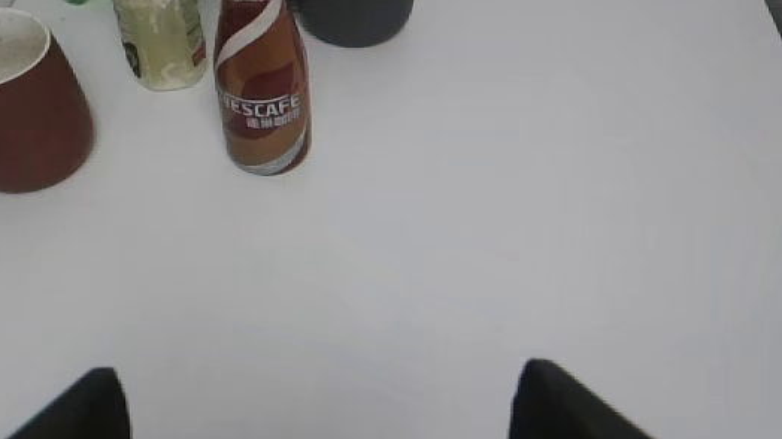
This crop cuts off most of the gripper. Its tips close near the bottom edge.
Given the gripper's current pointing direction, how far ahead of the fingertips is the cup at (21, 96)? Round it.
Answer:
13 in.
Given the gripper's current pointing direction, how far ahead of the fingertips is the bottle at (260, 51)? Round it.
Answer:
12 in.
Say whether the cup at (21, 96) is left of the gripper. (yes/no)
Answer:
Yes.
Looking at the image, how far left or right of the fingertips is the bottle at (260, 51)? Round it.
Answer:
Left by 1 in.
